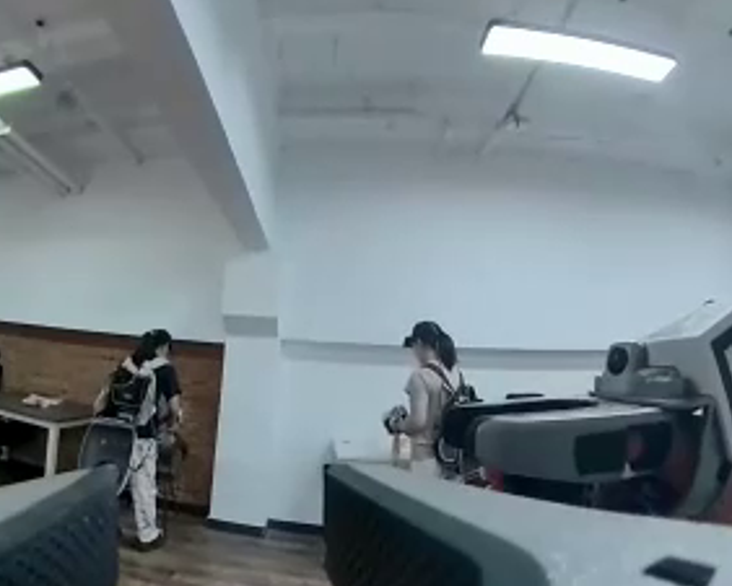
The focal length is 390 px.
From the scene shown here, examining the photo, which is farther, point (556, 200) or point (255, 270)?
point (556, 200)

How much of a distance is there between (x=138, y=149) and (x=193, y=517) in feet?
10.771

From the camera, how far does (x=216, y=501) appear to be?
8.453ft

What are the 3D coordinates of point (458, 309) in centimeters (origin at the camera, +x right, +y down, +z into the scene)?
(72.0, 13.1, 322.5)

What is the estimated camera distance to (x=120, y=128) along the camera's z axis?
2.776m

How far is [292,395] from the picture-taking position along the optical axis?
2930mm

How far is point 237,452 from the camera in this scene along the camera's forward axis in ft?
8.774

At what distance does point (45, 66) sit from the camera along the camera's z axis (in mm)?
2009

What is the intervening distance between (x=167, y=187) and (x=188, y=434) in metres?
2.166

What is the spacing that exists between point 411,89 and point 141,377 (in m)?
2.748

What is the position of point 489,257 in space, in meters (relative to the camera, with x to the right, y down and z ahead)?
(1.002, -0.275, 3.333)

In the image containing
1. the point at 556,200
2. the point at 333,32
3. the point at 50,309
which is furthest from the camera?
the point at 556,200

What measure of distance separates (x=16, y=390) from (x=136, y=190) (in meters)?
2.243

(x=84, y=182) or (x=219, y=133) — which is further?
(x=84, y=182)

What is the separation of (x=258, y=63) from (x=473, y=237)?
2.132m

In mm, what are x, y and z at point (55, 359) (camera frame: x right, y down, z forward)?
(-2667, 637, 2708)

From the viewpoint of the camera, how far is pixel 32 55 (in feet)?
6.192

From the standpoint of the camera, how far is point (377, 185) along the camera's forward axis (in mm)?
3285

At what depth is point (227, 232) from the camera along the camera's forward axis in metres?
3.099

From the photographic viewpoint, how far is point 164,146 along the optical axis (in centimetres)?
306.9

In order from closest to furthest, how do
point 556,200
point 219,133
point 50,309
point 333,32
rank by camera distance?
point 219,133 → point 333,32 → point 50,309 → point 556,200

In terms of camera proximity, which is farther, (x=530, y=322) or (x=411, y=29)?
(x=530, y=322)

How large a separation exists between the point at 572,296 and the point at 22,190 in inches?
206.85
